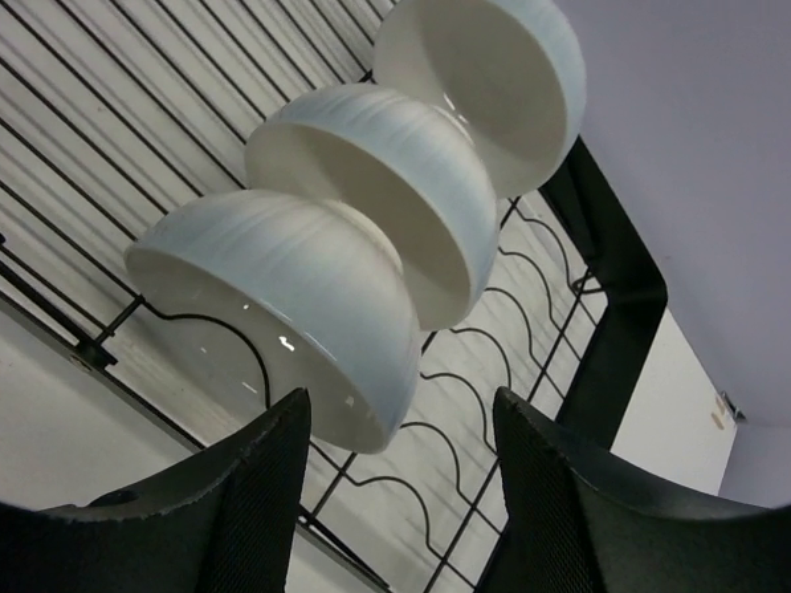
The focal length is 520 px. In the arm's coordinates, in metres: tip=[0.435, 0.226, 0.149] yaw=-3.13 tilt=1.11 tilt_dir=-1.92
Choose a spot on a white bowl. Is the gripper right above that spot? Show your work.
White bowl: pixel (297, 272)
Going straight down, the gripper lands at: (363, 389)
Offset right in the picture ≈ -0.024 m
Offset up in the picture ≈ 0.034 m
Picture right, in the arm's axes = (cos(yaw), sin(yaw)) = (cos(-3.13), sin(-3.13)) = (-1.000, -0.012)
Picture up, in the arm's axes = (-sin(yaw), cos(yaw)) = (0.012, -1.000)
Move = offset right × picture right + offset up × picture up = -0.024 × (-1.000, -0.012) + 0.034 × (0.012, -1.000) = (0.024, -0.034) m
Target = tip + move = (0.435, 0.226) + (0.024, -0.034) = (0.459, 0.192) m
Length of the move = √(0.024² + (-0.034)²) = 0.042 m
Lined up (within 0.02 m)? 0.042 ≥ 0.02, so no
